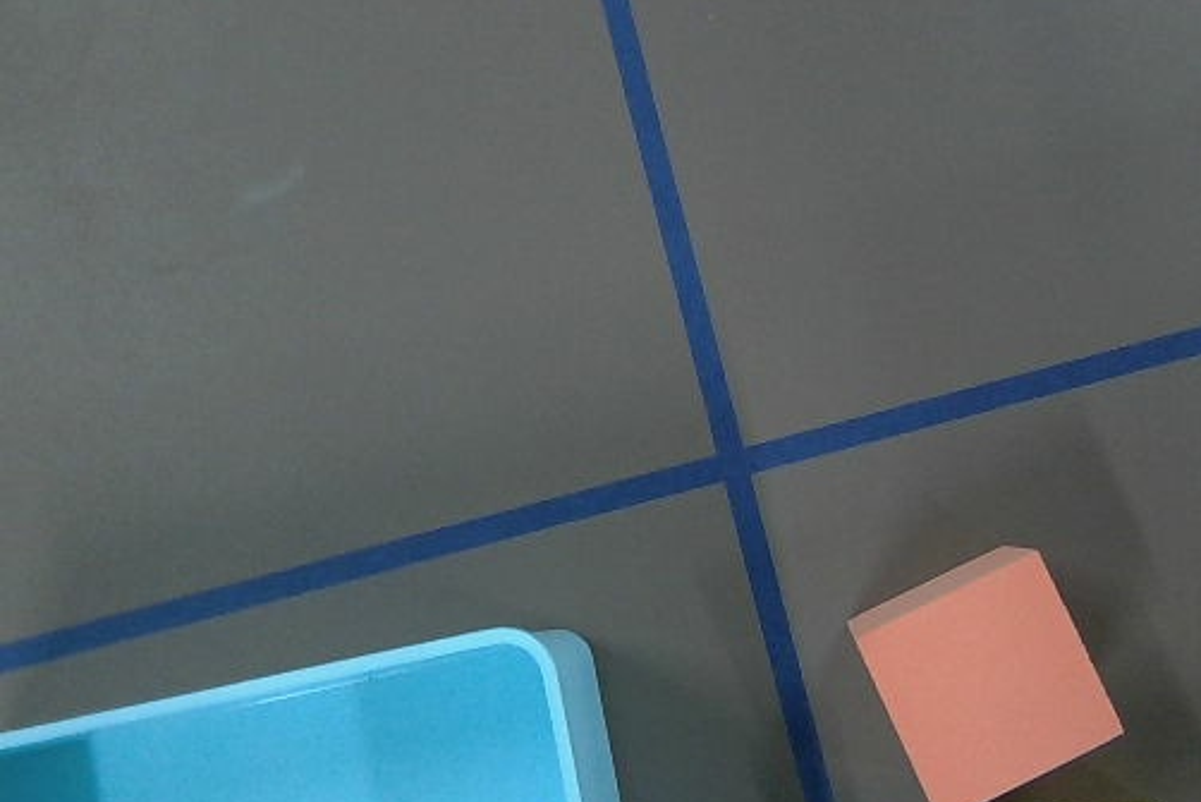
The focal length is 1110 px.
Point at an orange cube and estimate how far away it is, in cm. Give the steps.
Location: (991, 690)
Endpoints: (893, 721), (1077, 634)
Span in the image = √((1077 - 893)² + (721 - 634)²) = 204 px
Actual span ≈ 6.2 cm
Distance from the camera = focal length · actual span / span in the image = 1110 · 6.2 / 204 = 33.7 cm
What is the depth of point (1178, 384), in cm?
40.6
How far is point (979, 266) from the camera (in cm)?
41.0
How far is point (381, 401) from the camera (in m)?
0.410
